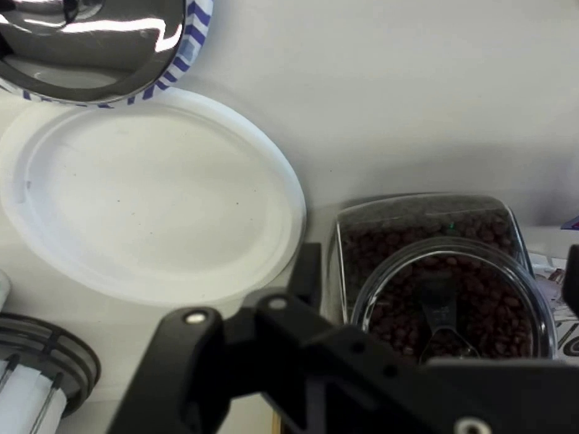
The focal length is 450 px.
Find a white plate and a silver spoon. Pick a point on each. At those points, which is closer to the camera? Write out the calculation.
White plate: pixel (155, 193), depth ≈ 36.6 cm
Silver spoon: pixel (441, 315), depth ≈ 29.9 cm
Compare the depths: 29.9 < 36.6
Closer to the camera: silver spoon
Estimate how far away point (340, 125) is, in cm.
34.6
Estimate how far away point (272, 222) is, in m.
0.389
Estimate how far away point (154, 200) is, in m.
0.371
